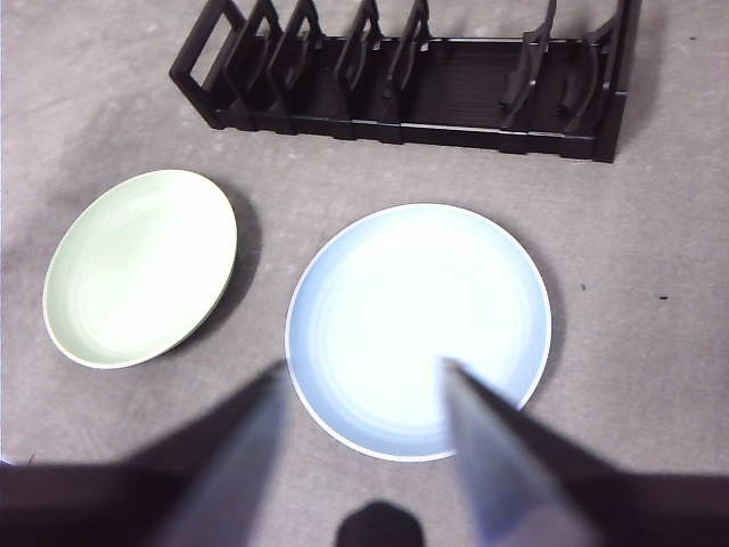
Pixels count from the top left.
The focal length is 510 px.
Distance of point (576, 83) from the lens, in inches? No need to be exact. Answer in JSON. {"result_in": 17}
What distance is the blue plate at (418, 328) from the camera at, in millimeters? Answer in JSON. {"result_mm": 406}
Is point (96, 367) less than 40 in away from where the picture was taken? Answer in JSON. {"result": true}
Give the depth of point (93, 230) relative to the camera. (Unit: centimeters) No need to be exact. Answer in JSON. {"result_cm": 52}
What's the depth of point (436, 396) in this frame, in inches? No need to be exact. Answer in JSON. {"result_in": 15}
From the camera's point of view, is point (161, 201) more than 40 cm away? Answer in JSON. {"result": true}
